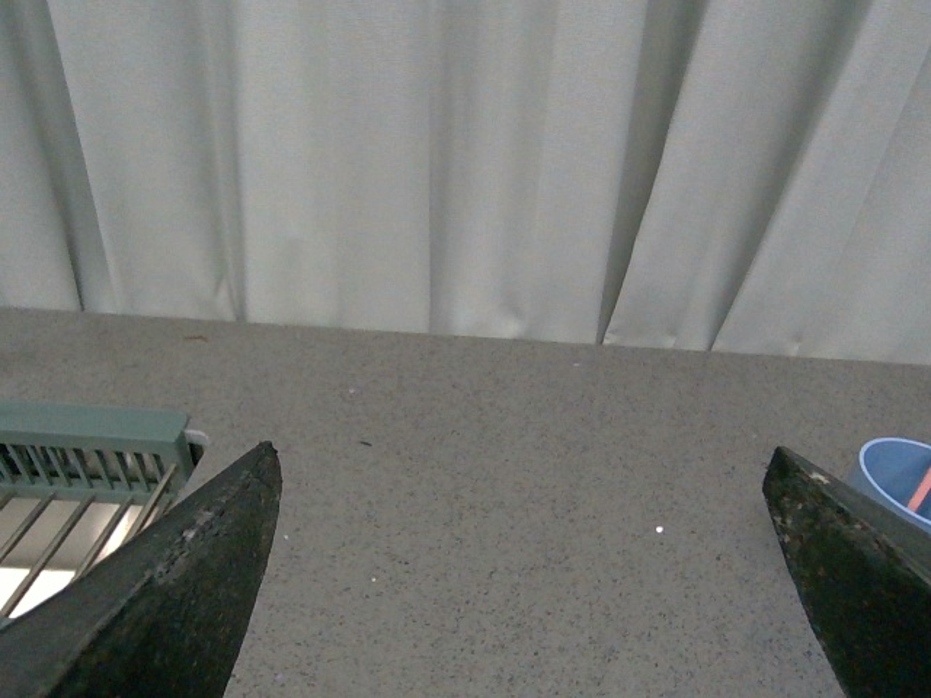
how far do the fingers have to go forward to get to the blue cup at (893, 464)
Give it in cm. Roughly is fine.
Roughly 22 centimeters ahead of the tips.
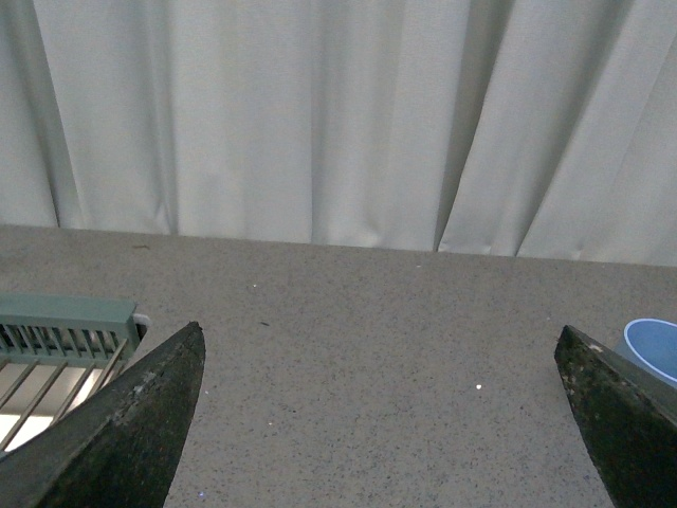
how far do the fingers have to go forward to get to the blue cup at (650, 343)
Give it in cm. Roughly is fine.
Roughly 22 centimeters ahead of the tips.
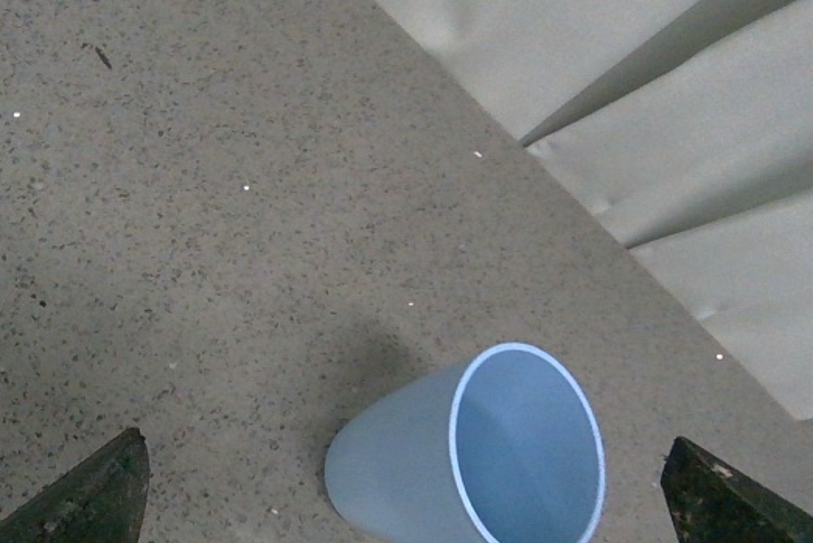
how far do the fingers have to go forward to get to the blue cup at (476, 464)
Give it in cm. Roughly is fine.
Roughly 14 centimeters ahead of the tips.
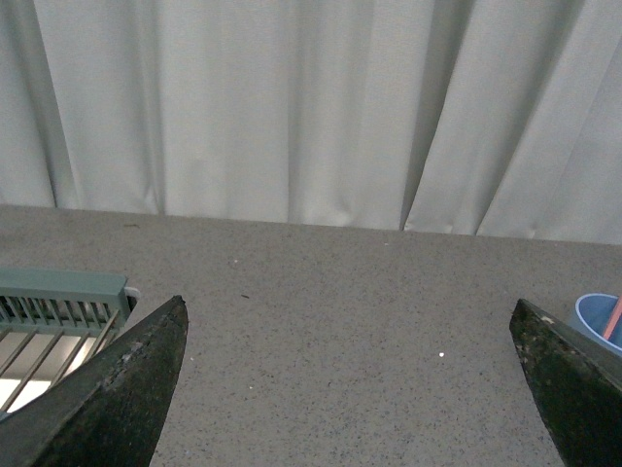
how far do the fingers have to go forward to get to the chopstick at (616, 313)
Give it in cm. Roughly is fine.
Roughly 21 centimeters ahead of the tips.
